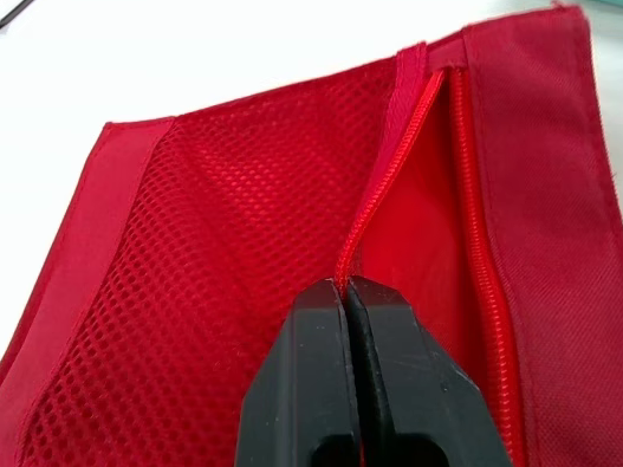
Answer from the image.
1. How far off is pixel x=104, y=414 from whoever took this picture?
10.7 centimeters.
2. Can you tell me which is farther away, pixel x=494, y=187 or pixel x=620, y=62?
Pixel x=620, y=62.
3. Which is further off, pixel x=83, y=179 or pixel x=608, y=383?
Pixel x=83, y=179.
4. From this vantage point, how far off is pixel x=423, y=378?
6.2 centimeters.
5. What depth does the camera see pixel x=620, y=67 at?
15.6 centimeters.
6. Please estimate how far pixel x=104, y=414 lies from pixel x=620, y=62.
19.1 centimeters.
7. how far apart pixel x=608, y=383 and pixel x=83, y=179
17.7 centimeters.
